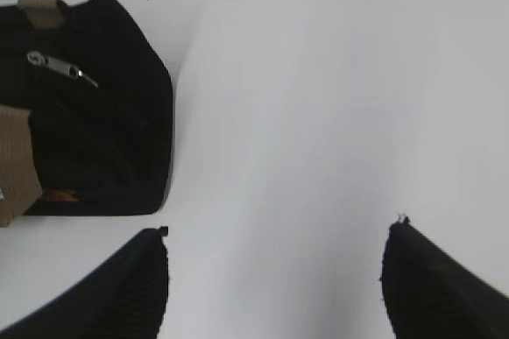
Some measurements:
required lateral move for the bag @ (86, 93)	left
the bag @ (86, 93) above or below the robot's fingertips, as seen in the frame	above
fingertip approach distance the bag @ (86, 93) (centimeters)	22.4
